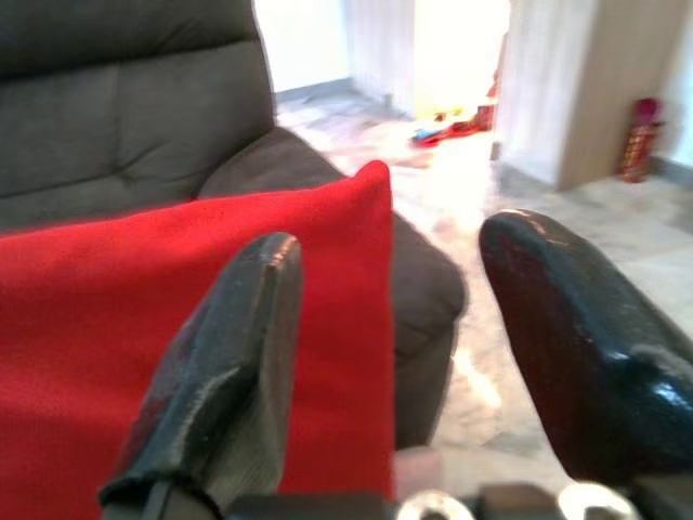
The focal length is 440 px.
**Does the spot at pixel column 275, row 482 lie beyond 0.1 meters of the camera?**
no

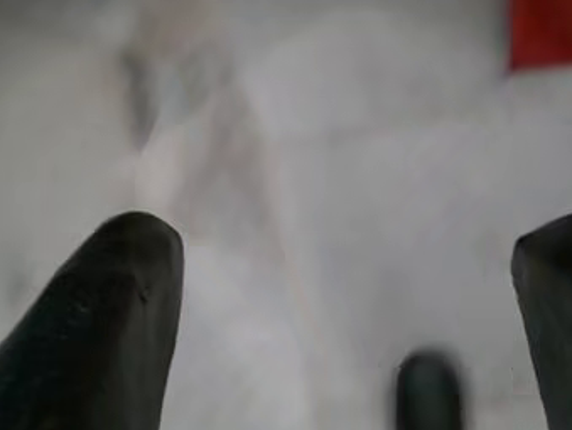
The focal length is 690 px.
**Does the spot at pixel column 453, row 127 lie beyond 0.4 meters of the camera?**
yes

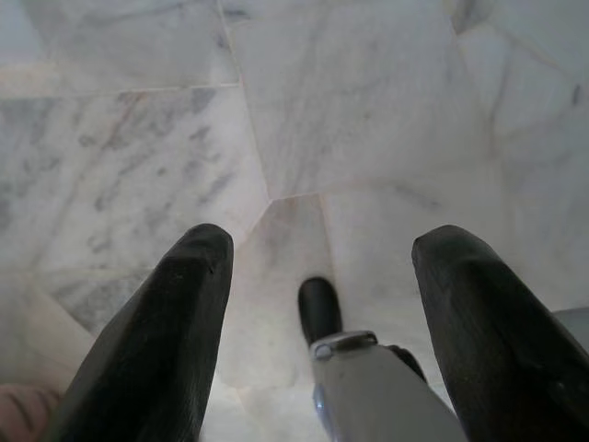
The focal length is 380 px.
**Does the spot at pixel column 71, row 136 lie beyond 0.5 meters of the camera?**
yes

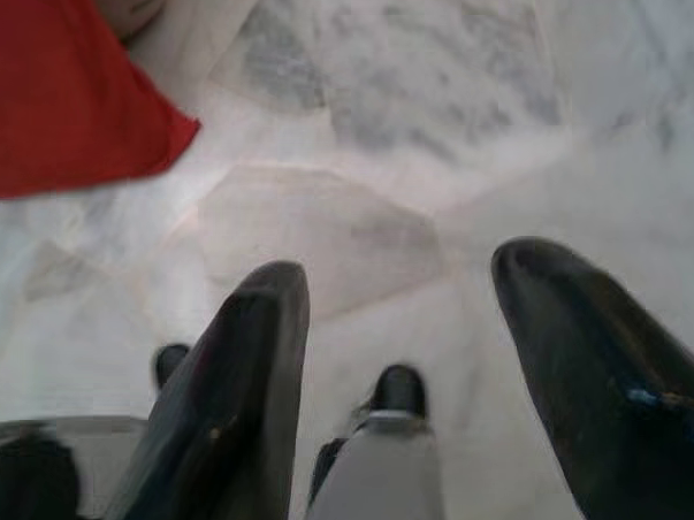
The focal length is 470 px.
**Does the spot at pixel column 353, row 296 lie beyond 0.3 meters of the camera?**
yes

